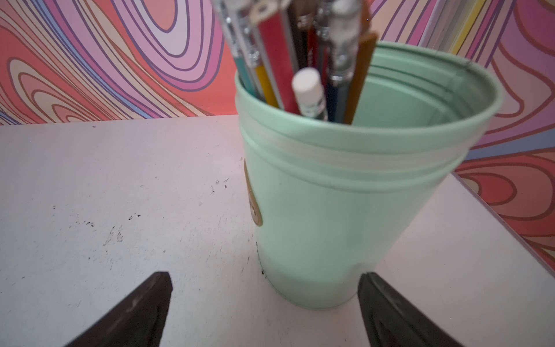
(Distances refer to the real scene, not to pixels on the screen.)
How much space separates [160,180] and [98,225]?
8.1 cm

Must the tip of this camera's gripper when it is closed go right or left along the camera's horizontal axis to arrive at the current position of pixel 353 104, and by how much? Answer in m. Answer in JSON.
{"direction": "right", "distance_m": 0.029}

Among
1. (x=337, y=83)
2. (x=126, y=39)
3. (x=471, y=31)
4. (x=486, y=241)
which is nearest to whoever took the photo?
(x=337, y=83)

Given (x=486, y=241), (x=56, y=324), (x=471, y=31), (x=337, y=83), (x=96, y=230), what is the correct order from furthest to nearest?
(x=471, y=31), (x=96, y=230), (x=486, y=241), (x=56, y=324), (x=337, y=83)

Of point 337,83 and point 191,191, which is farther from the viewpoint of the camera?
point 191,191

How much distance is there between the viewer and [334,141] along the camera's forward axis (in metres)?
0.06

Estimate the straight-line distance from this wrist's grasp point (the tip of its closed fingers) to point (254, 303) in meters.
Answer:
0.09

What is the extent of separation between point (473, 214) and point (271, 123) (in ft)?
0.90

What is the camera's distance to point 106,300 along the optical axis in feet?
0.56

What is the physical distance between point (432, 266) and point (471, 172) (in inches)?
8.58

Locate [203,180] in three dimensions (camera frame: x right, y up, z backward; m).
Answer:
(-0.089, -0.010, -0.269)

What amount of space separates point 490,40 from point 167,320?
1.540ft

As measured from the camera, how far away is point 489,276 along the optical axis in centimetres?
17.1

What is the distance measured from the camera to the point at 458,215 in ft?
0.70

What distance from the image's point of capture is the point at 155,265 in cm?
19.0

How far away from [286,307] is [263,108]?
15.8 cm

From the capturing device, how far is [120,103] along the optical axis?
0.41 m

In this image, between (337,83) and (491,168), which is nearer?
(337,83)

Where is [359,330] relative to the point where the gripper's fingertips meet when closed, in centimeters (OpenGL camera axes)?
(6.9, -6.2, -5.4)

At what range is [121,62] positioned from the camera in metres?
0.36

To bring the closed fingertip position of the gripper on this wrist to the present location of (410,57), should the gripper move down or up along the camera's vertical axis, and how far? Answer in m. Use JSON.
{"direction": "up", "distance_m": 0.111}

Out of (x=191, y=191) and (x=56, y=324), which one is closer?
(x=56, y=324)

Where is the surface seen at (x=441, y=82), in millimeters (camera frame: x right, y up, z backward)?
(89, 43, -99)

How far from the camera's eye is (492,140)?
0.896 feet

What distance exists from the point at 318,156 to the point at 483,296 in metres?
0.21

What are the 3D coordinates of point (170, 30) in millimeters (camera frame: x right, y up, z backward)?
(-167, 229, -334)

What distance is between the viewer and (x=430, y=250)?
188 mm
